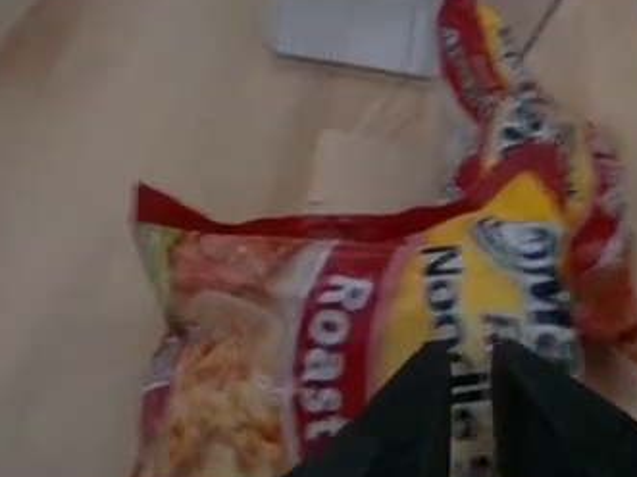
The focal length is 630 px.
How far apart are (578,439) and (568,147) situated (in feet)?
0.536

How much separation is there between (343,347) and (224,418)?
0.025 metres

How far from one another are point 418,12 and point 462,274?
0.265 m

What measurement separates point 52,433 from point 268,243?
10.7cm

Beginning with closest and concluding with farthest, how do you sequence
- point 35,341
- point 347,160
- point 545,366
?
point 545,366 → point 35,341 → point 347,160

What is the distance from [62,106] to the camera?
273 millimetres

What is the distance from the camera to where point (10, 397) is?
20.0cm

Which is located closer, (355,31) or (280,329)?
(280,329)

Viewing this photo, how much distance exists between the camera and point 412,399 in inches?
3.11

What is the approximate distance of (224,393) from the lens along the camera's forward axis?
119 mm

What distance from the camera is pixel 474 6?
24.5cm

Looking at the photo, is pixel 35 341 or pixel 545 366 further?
pixel 35 341

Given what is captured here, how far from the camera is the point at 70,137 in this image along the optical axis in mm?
263

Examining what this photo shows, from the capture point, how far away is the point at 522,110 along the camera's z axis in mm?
201

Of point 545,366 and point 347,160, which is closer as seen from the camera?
point 545,366

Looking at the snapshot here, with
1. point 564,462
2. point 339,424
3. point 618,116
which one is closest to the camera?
point 564,462

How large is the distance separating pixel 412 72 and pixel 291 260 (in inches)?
8.41

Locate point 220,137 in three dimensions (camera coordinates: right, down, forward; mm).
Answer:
(-40, -42, 274)

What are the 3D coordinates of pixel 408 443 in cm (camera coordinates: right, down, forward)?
(1.0, 2.3, 6.7)

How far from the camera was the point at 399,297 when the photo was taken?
116mm

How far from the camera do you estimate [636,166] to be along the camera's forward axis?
302mm

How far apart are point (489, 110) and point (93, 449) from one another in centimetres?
16.6

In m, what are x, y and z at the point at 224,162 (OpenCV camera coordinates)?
(-0.037, -0.031, 0.266)
